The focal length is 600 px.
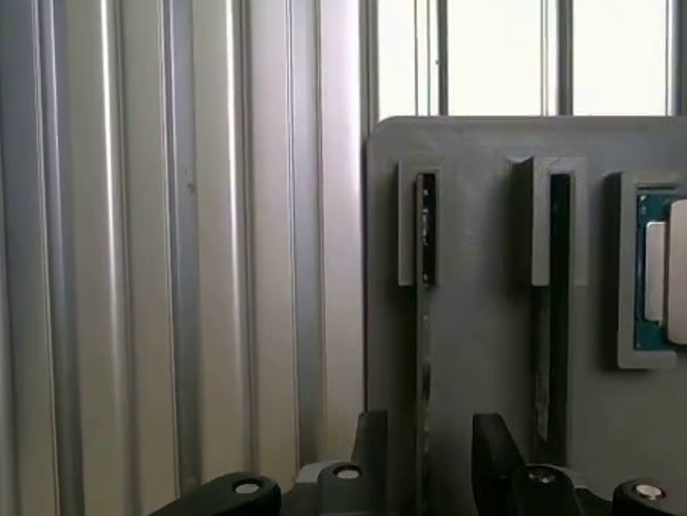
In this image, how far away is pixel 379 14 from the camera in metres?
0.19

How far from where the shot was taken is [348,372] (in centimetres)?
19.2

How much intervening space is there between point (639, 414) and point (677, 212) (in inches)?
2.52

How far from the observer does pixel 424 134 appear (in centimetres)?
18.2

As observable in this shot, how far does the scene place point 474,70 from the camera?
18.7cm

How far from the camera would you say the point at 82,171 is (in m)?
0.20

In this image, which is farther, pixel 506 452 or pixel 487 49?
pixel 487 49

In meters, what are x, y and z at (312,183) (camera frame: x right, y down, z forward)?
(-0.010, -0.024, 0.193)

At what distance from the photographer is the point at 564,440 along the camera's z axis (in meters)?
0.16

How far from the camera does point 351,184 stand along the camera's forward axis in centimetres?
19.0

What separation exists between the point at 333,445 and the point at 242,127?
107 mm

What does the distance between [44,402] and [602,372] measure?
0.590 ft

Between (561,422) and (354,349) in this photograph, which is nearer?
(561,422)

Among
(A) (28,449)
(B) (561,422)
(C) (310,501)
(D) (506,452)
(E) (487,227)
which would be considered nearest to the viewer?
(C) (310,501)

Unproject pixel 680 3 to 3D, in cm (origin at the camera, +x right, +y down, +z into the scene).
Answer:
(10.8, -8.1, 18.4)

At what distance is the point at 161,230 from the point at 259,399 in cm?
6.3

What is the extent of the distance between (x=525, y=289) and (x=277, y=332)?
8.0cm

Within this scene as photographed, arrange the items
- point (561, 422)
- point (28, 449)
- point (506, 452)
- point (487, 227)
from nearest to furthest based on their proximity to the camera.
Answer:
point (506, 452), point (561, 422), point (487, 227), point (28, 449)

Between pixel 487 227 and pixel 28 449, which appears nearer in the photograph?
pixel 487 227

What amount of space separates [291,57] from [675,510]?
0.16 meters

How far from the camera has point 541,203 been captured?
0.16 metres

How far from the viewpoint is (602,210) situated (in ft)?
0.58

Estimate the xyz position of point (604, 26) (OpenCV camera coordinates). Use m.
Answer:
(0.082, -0.073, 0.183)
